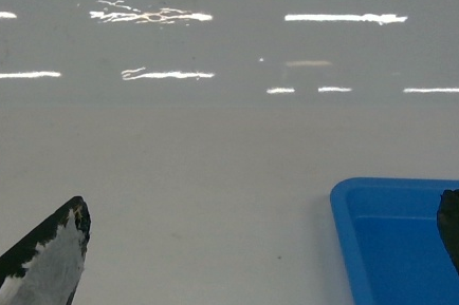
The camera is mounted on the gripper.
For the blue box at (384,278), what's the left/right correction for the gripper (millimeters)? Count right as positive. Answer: 114
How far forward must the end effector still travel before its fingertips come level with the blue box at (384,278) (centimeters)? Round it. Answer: 15
